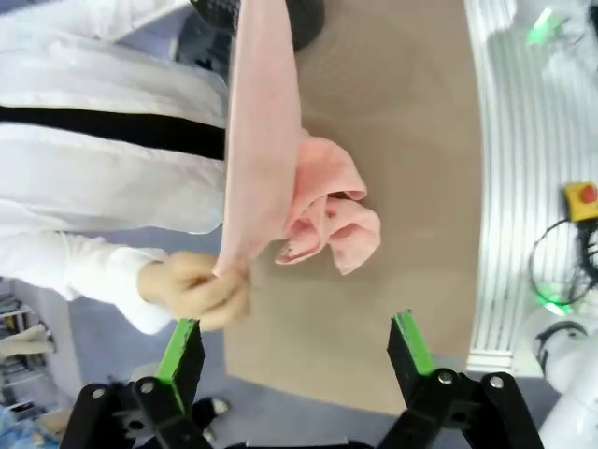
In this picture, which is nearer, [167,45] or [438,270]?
[438,270]

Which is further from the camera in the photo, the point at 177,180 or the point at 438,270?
the point at 177,180

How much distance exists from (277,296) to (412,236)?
0.336m

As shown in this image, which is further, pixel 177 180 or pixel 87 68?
pixel 177 180

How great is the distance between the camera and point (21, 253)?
439mm

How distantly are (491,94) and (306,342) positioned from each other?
2.413 ft

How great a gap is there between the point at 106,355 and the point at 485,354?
9.853 feet

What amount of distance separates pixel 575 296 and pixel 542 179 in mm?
284

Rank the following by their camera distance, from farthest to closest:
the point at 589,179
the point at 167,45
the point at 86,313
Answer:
the point at 86,313
the point at 167,45
the point at 589,179

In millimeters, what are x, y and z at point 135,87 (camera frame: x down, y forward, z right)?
(-290, 595, -332)

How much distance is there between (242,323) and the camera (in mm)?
820

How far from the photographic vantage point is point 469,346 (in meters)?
0.599

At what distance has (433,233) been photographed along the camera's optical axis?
2.050 feet

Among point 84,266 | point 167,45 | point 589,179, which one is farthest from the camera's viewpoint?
point 167,45

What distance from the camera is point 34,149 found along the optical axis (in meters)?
0.425

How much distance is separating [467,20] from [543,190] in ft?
1.364

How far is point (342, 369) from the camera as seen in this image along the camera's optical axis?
28.22 inches

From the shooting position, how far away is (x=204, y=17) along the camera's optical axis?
0.600 m

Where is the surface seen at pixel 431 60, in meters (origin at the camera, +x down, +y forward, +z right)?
(-0.348, 0.601, 0.274)

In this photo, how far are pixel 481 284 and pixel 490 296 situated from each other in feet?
0.123

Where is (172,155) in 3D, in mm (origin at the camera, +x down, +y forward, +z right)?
(-159, 683, -270)

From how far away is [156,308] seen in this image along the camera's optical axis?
1.387ft

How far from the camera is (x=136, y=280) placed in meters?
0.418
